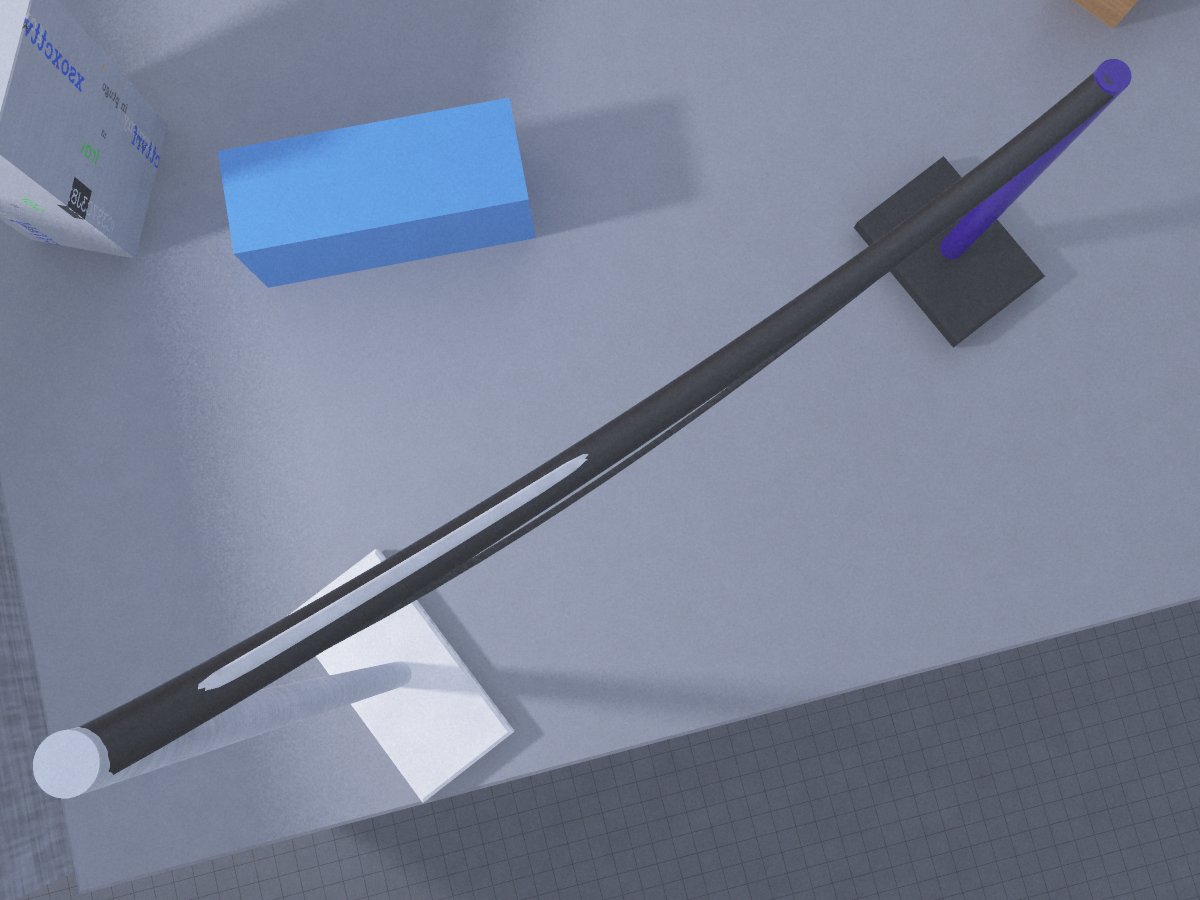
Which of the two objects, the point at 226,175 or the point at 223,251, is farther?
the point at 223,251

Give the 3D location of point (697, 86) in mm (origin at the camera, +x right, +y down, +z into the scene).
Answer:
(59, -221, 745)

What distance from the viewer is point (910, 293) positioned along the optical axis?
0.722 meters

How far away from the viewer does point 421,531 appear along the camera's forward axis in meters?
0.709

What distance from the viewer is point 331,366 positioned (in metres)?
0.722

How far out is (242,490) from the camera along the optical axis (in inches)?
28.04

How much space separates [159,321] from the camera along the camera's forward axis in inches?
28.59

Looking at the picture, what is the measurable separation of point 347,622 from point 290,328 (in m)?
0.427

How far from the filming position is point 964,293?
712 millimetres

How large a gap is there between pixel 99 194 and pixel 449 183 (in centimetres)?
19.3

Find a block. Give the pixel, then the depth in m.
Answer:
[377,194], 0.665 m

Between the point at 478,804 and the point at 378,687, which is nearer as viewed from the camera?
the point at 378,687

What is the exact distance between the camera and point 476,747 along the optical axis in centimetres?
67.7

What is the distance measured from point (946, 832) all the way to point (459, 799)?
595mm

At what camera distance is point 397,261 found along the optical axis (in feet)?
2.383

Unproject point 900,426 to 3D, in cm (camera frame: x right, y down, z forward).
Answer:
(17.6, -1.4, 71.6)

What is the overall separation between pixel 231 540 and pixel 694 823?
94.1 cm

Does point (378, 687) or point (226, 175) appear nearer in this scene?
point (378, 687)
